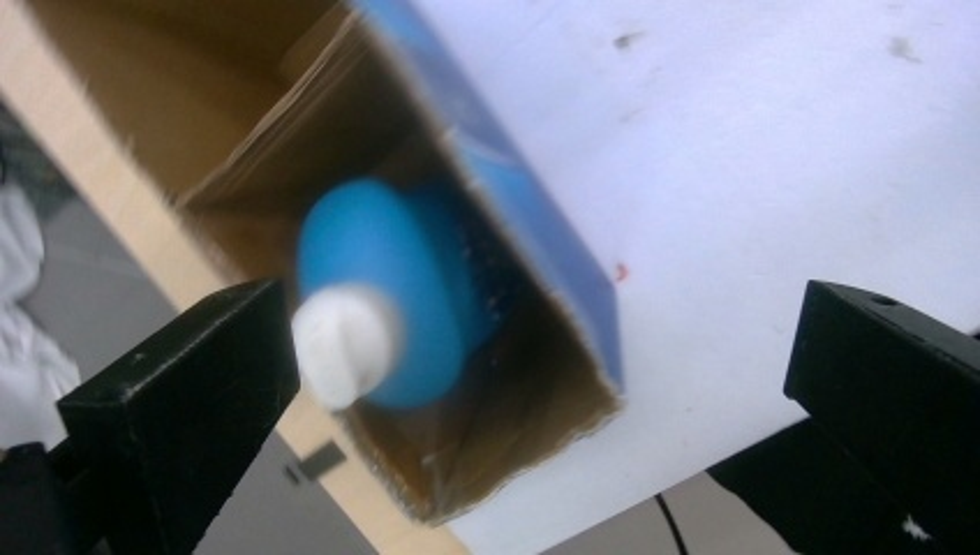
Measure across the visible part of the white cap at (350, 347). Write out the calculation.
Real span ≈ 3.1 cm
Endpoints: (312, 296), (377, 383)
Span in pixels = √((377 − 312)² + (383 − 296)²) = 109 px
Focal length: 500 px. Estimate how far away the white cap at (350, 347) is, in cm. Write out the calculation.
Depth = focal length × real span / span in pixels = 500 × 3.1 / 109 = 14.2 cm
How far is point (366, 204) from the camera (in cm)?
17.1
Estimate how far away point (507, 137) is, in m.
0.311
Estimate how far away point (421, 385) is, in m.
0.169
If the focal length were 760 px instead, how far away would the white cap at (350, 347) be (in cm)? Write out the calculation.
Depth = focal length × real span / span in pixels = 760 × 3.1 / 109 = 21.6 cm
